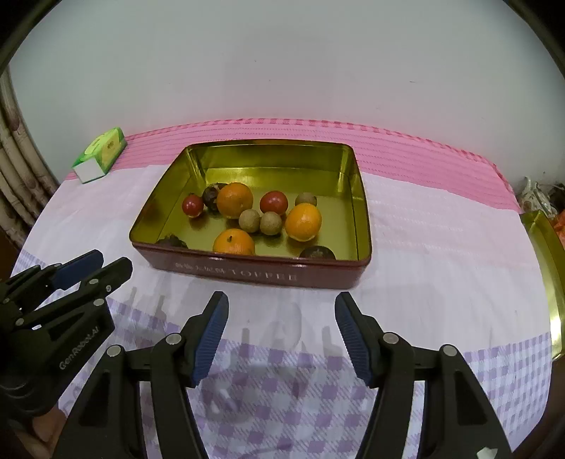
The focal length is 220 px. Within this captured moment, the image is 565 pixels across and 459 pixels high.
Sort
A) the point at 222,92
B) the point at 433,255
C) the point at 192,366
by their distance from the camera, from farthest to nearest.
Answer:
1. the point at 222,92
2. the point at 433,255
3. the point at 192,366

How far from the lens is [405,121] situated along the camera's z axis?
1.106 ft

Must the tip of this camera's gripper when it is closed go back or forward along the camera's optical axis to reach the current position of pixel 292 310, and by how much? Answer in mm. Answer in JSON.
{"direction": "forward", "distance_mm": 59}

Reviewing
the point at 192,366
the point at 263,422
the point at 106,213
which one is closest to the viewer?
the point at 192,366

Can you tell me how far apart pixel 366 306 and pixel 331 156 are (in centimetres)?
19.2

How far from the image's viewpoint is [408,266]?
20.5 centimetres

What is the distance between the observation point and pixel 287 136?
359mm

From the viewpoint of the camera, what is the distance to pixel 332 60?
28.1cm

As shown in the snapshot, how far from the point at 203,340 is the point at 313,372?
12.0 cm

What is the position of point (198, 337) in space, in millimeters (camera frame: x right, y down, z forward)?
(-32, 38, 75)

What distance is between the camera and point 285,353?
0.166 metres

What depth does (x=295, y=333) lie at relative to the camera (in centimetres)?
17.6

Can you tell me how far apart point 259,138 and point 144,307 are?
32.5cm

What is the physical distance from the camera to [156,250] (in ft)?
0.595

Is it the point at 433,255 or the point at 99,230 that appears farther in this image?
the point at 99,230

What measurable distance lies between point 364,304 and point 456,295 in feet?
0.389

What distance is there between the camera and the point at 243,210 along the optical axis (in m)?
0.232

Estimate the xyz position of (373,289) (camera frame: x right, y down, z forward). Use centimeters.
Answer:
(9.0, 4.9, 19.5)

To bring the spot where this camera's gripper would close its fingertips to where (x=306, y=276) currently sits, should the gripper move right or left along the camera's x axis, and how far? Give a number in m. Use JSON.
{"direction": "right", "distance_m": 0.020}

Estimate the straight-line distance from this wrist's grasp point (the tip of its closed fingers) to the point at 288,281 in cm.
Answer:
6.4

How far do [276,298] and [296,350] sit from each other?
0.052 m

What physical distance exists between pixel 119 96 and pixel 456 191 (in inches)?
30.42

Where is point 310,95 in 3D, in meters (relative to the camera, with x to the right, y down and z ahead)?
(0.057, -0.273, 0.348)

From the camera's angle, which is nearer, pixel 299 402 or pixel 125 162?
pixel 299 402

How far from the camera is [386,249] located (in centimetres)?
21.8

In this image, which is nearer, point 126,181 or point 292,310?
point 292,310

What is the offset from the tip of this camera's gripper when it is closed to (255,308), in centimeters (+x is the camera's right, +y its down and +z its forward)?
(-2.4, 2.6, 6.2)
